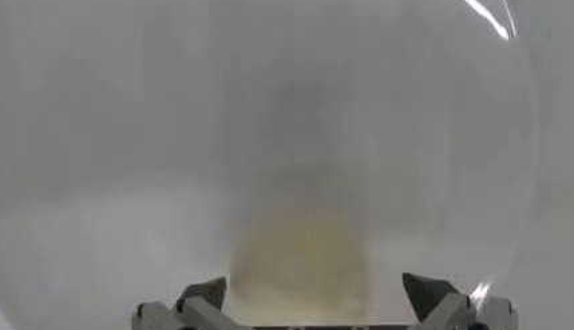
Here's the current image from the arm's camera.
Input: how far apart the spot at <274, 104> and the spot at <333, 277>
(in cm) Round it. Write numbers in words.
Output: Eleven centimetres.
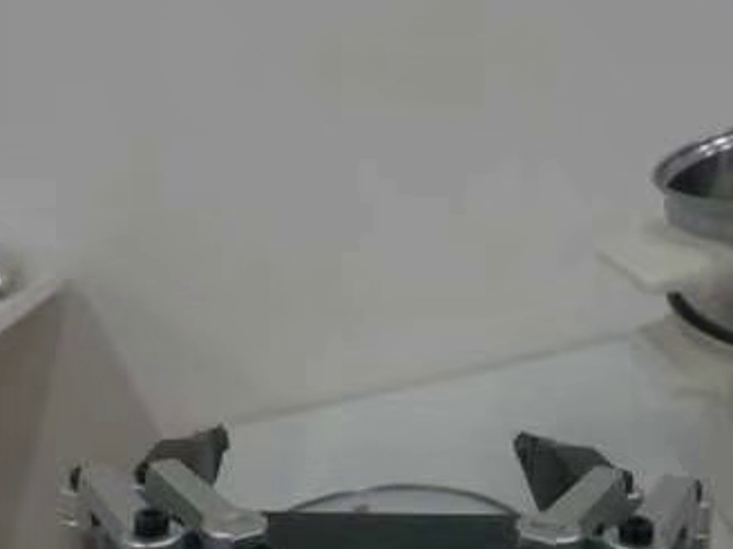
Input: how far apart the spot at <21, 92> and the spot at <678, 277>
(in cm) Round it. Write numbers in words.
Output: Sixty-one centimetres.
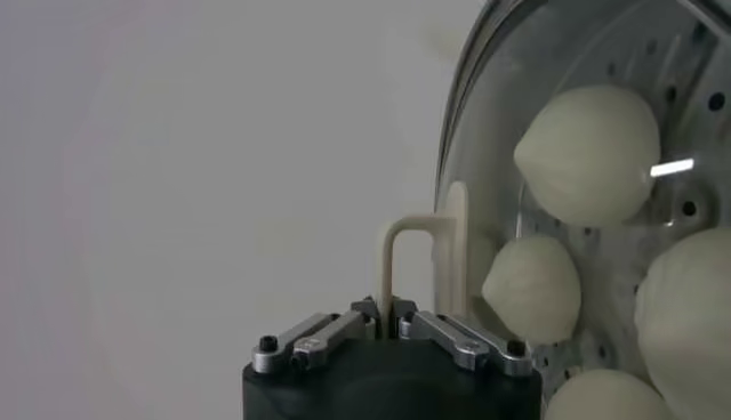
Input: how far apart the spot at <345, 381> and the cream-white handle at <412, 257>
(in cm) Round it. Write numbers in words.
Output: Thirty-nine centimetres.
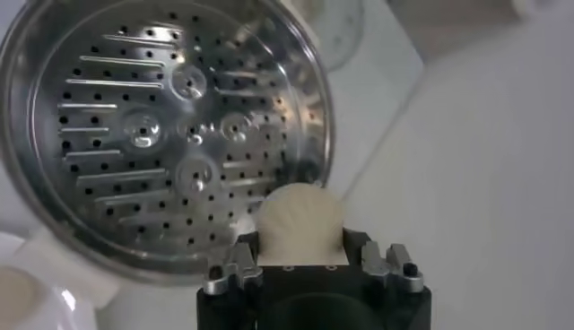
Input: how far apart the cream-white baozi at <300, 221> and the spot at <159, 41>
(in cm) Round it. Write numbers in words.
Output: Twenty-five centimetres.
